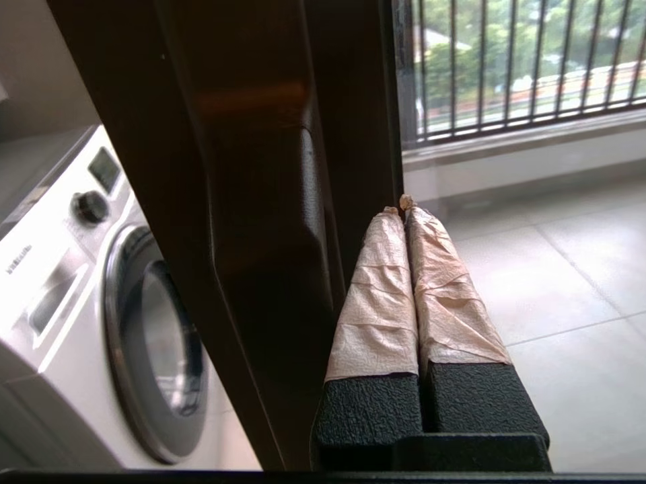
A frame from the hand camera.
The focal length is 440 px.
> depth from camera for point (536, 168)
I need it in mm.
Around 1876 millimetres.
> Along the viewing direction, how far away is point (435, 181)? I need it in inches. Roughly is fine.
73 inches or so.
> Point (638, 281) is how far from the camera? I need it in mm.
The depth is 1529 millimetres.
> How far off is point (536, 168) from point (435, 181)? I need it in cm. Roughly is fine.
approx 48 centimetres
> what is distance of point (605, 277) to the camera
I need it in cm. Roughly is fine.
It's 158 centimetres away.
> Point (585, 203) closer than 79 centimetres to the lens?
no
